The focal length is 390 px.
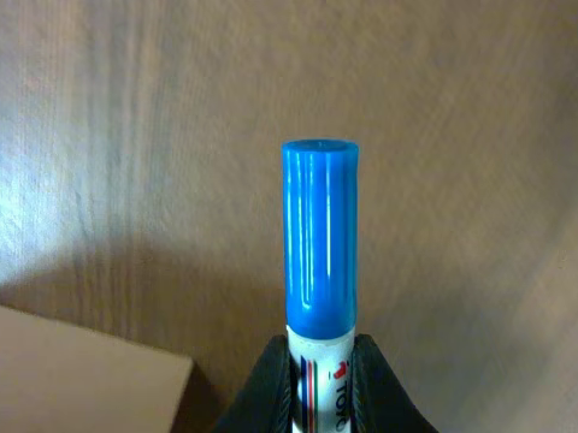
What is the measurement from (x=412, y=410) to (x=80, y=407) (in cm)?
20.7

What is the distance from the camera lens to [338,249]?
7.4cm

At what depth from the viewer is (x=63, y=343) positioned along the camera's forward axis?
9.62 inches

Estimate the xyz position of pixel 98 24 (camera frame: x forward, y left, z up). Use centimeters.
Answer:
(19.1, 8.8, 9.0)

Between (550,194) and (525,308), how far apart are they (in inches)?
3.12

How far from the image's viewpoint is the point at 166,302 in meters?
0.247

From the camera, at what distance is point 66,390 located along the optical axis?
216 mm

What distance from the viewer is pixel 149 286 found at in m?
0.243

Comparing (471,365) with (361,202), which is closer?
(361,202)

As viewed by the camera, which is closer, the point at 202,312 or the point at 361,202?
the point at 361,202

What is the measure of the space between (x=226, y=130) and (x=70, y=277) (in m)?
0.130

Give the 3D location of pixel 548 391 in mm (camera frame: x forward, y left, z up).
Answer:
(267, -191, -129)

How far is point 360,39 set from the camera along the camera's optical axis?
18.7cm

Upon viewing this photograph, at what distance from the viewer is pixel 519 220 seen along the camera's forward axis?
21.9 cm

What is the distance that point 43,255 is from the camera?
237mm

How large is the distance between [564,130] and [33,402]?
12.23 inches

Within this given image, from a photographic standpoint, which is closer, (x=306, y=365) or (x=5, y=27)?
(x=306, y=365)
